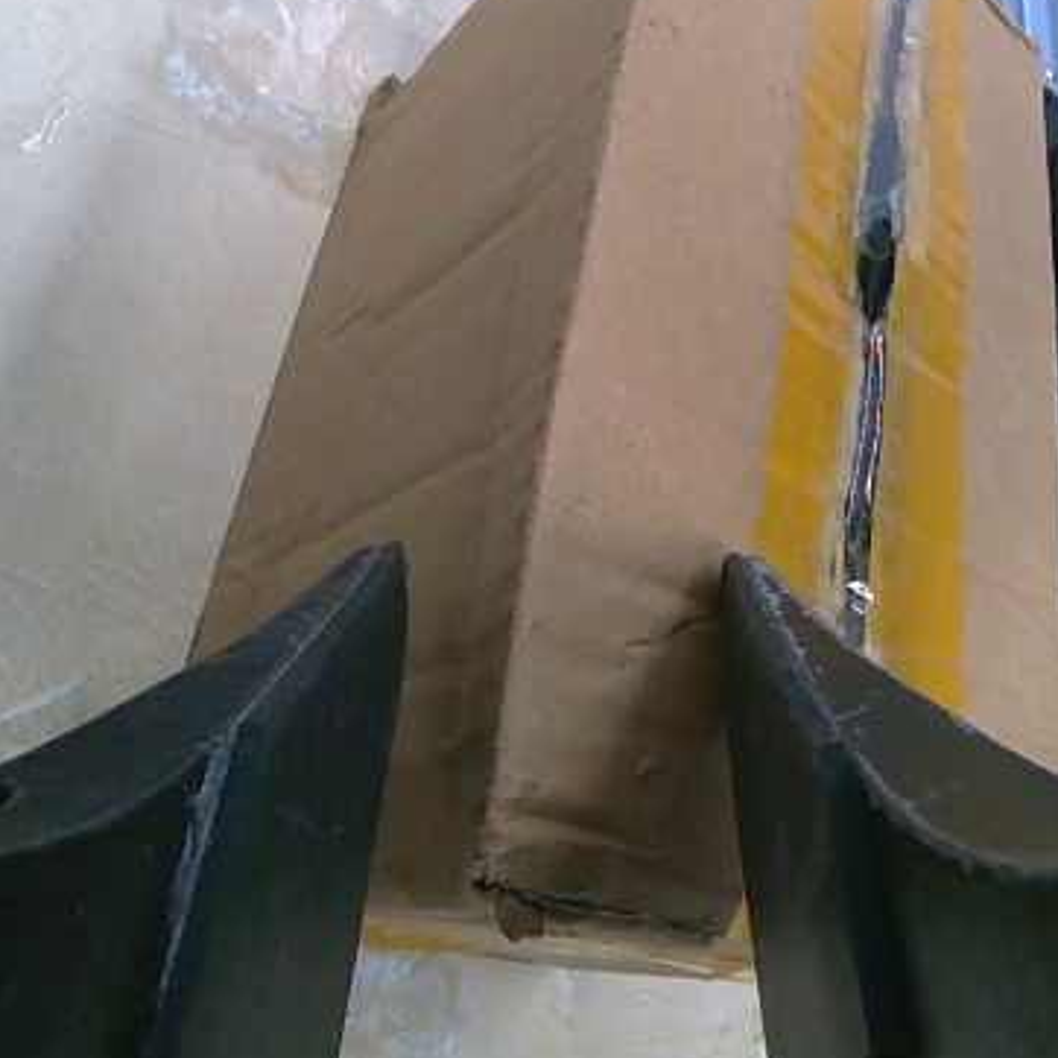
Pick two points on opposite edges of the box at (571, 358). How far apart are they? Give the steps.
Actual span ≈ 16.6 cm
Opposite edges: (281, 371), (1049, 338)
Apparent span = sqrt((1049 - 281)^2 + (371 - 338)^2) = 769 px
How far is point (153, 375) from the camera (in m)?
0.25
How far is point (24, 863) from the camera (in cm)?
5.2
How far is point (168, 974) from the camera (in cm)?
6.9
